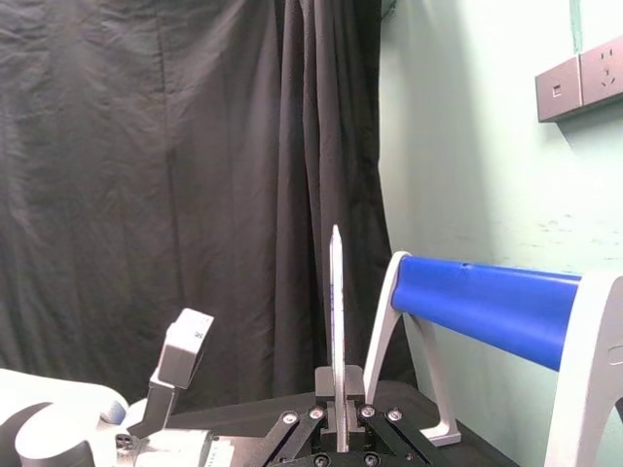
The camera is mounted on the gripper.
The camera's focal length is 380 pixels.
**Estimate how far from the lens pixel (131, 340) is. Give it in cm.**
Close to 123.6 centimetres.

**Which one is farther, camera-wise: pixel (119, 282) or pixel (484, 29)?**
Pixel (119, 282) sits farther back.

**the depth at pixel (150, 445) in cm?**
Roughly 31.7 centimetres from the viewpoint.

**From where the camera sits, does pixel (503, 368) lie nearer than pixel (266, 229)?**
yes

